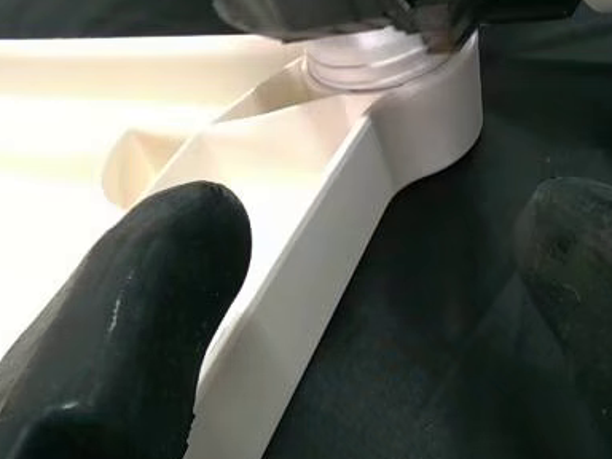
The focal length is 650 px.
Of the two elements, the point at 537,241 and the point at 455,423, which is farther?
the point at 455,423

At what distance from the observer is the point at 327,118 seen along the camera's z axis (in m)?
0.19

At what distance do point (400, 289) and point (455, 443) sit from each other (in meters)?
0.05

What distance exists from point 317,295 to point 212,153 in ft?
0.22

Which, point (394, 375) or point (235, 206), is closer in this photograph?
point (235, 206)

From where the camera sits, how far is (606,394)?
0.247ft

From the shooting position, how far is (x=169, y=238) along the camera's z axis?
0.08 metres

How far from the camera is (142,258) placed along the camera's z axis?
0.08 m

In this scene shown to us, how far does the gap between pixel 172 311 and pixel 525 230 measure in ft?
0.18

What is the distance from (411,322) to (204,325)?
101 mm

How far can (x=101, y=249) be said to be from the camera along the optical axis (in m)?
0.08

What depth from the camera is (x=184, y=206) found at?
89 mm

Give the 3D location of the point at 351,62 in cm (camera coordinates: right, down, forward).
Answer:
(1.3, -4.7, 17.8)

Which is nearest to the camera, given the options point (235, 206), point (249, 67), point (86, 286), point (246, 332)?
point (86, 286)

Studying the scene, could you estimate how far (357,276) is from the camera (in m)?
0.19

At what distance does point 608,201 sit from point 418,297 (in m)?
0.10

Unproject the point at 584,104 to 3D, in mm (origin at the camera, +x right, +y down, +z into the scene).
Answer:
(97, -43, 219)

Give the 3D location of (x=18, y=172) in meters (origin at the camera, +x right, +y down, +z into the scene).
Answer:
(-0.116, -0.023, 0.264)

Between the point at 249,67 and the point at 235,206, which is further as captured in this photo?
the point at 249,67

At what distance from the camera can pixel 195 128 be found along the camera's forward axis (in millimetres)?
214

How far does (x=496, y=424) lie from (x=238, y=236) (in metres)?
0.09

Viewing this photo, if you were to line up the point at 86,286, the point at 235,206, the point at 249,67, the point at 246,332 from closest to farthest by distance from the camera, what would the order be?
the point at 86,286
the point at 235,206
the point at 246,332
the point at 249,67

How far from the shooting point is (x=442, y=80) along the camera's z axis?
179 mm
